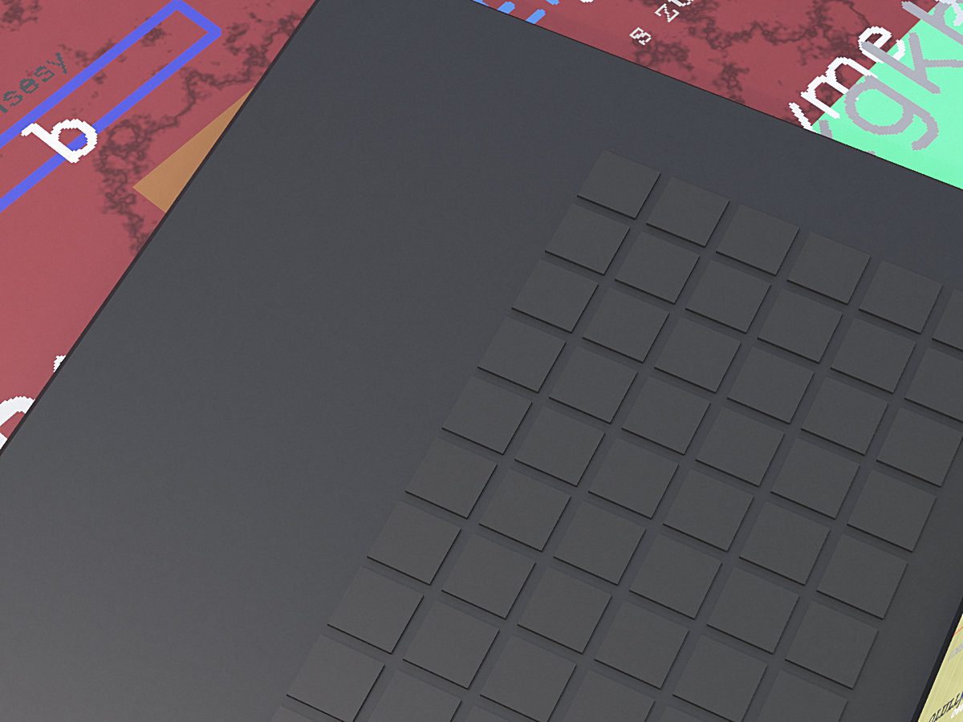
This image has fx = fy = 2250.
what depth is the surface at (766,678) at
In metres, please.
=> 0.498 meters
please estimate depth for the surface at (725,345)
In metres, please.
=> 0.544 meters
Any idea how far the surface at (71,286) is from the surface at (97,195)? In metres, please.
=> 0.029 meters
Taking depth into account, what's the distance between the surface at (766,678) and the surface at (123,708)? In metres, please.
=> 0.142 meters
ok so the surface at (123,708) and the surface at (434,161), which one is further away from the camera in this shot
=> the surface at (434,161)
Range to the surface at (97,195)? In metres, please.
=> 0.580 meters
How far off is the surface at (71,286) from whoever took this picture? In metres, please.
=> 0.565 meters
